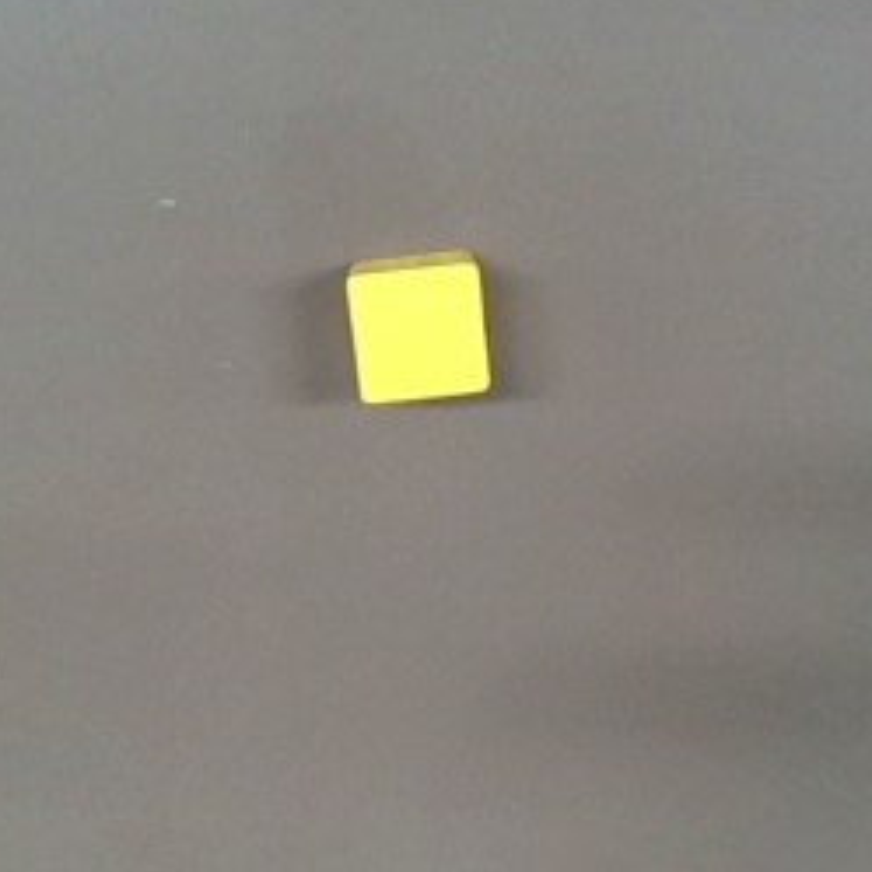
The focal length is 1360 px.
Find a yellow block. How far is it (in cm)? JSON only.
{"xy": [414, 309], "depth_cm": 50.7}
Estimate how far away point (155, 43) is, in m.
0.526
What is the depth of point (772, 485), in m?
0.577
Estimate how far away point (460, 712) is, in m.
0.612
